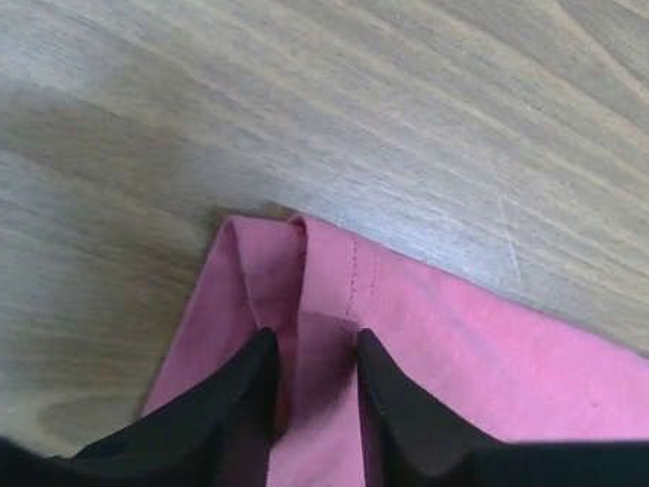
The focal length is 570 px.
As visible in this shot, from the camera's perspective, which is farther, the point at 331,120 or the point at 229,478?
the point at 331,120

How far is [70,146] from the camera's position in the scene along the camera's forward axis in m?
0.139

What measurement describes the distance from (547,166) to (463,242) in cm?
4.0

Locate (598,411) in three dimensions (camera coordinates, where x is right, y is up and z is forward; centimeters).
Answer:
(10.5, -6.4, 21.2)

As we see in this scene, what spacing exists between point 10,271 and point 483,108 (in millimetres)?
140

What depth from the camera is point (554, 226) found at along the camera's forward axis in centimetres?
19.5

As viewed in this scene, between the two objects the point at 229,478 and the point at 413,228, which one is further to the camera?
the point at 413,228

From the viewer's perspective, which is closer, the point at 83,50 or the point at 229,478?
the point at 229,478

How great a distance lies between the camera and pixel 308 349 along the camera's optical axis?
15.7cm

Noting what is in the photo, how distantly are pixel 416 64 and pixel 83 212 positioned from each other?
10.0 centimetres

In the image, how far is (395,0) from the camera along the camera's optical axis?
0.530 ft

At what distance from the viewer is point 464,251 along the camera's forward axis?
184 millimetres

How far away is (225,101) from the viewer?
150mm

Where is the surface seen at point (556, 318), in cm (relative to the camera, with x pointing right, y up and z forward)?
(8.2, -2.7, 19.9)

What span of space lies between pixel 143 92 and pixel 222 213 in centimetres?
3.6

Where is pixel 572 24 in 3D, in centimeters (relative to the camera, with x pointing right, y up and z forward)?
(8.0, 7.0, 18.3)

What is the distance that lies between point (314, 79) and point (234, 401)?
0.315 feet

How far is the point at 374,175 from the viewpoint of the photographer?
16.8 centimetres

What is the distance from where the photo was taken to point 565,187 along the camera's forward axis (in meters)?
0.194

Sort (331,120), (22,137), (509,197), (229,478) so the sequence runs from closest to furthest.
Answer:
(229,478)
(22,137)
(331,120)
(509,197)

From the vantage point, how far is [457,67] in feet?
0.563

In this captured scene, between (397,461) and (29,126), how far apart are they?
0.118 m

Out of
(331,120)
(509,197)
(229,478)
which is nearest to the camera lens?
(229,478)
